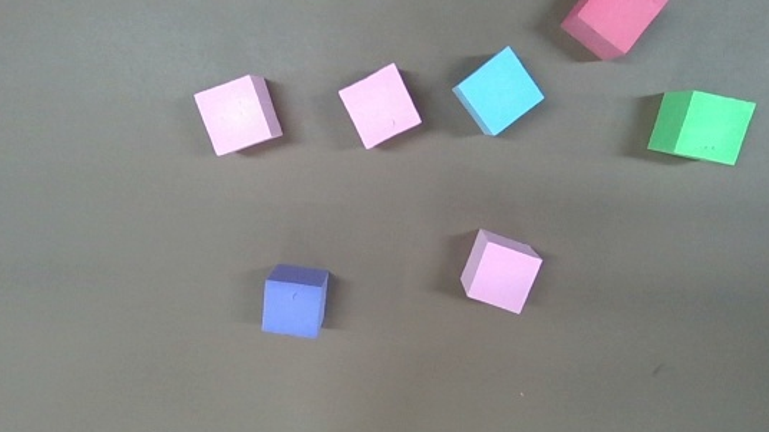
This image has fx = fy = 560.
<question>Measured side to side, is the light blue block @ (498, 94) larger than 1.2 in? Return a boolean.</question>
<answer>True</answer>
<question>What's the z-distance of the light blue block @ (498, 94) from the camera? I need it in inches. Leave out the unit.</question>
<answer>20.8</answer>
<question>How far would I have to move to get from the small matte green cube @ (699, 124) to the light blue block @ (498, 94) in a straight line? I need it in inches. Leave out the unit.</question>
<answer>7.7</answer>
<question>Estimate how far from the lens the pink block @ (620, 5) is. I need it in inches. Leave out the unit.</question>
<answer>19.9</answer>
<question>Where along the depth axis is the small matte green cube @ (699, 124), counting from the camera? I need it in inches. Leave out the unit.</question>
<answer>20.8</answer>
